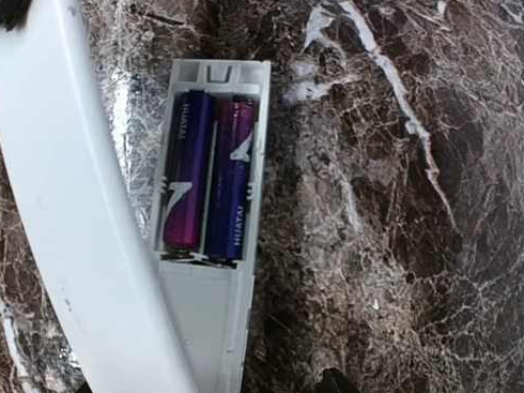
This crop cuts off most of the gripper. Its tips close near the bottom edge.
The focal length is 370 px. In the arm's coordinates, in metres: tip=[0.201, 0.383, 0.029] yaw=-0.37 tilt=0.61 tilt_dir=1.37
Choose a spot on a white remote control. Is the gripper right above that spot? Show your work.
White remote control: pixel (206, 330)
Spot straight below the gripper: (219, 388)
Offset right in the image: about -0.002 m
Offset up in the image: about 0.019 m
Image right, in the arm's axes = (cos(yaw), sin(yaw)) = (cos(-0.37), sin(-0.37)) = (0.932, -0.362)
Image up, in the arm's axes = (-sin(yaw), cos(yaw)) = (0.362, 0.932)
Move = offset right * image right + offset up * image up = -0.002 * (0.932, -0.362) + 0.019 * (0.362, 0.932) = (0.005, 0.018) m
New position = tip + move = (0.201, 0.383) + (0.005, 0.018) = (0.206, 0.401) m
Length of the move = sqrt(0.005^2 + 0.018^2) = 0.019 m
Lined up (within 0.02 m)? 0.019 < 0.02, so yes
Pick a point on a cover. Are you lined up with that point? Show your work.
Cover: pixel (67, 212)
Spot straight below the gripper: (219, 388)
Offset right in the image: about -0.020 m
Offset up in the image: about 0.045 m
Image right, in the arm's axes = (cos(yaw), sin(yaw)) = (cos(-0.37), sin(-0.37)) = (0.932, -0.362)
Image up, in the arm's axes = (-sin(yaw), cos(yaw)) = (0.362, 0.932)
Move = offset right * image right + offset up * image up = -0.020 * (0.932, -0.362) + 0.045 * (0.362, 0.932) = (-0.002, 0.049) m
New position = tip + move = (0.201, 0.383) + (-0.002, 0.049) = (0.199, 0.432) m
Length of the move = sqrt((-0.002)^2 + 0.049^2) = 0.049 m
Lined up (within 0.02 m)? 0.049 >= 0.02, so no
